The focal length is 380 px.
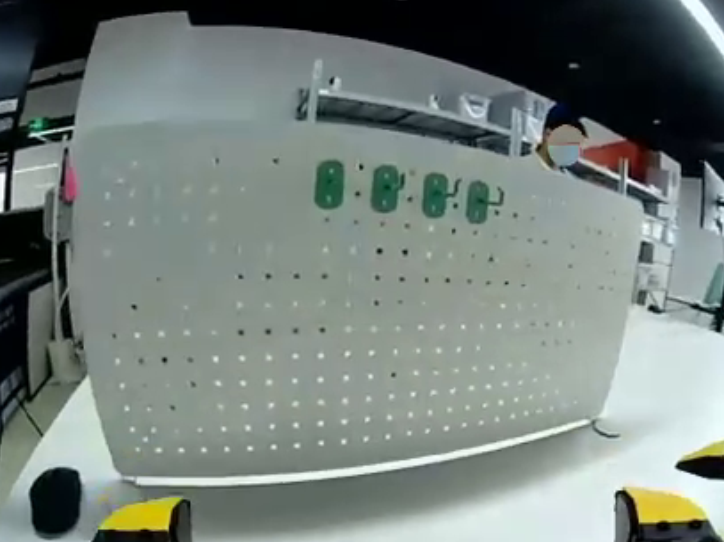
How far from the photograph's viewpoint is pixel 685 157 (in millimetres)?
3569

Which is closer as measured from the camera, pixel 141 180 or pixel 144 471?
pixel 141 180

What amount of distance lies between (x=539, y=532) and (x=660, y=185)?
482.2 centimetres

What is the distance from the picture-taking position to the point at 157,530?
0.236 ft

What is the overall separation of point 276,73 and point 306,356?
111.18 inches

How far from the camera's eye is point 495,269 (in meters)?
0.40

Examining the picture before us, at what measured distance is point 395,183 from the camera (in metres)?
0.35

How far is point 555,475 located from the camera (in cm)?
37.6

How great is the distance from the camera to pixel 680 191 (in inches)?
152.31

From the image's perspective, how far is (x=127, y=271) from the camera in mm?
295

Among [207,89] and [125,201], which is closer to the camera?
[125,201]

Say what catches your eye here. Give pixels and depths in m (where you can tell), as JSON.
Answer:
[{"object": "upright white pegboard", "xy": [362, 349], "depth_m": 0.369}, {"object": "black mouse", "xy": [56, 500]}]

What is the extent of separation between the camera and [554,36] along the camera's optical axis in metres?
2.35

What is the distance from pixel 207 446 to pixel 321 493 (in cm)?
13.3

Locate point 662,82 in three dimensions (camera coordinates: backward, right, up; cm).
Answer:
(-236.8, 270.5, 193.9)

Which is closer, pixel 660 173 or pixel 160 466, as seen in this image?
pixel 160 466

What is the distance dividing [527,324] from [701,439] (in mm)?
443

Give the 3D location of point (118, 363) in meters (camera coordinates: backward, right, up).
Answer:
(-0.302, -0.239, -0.079)
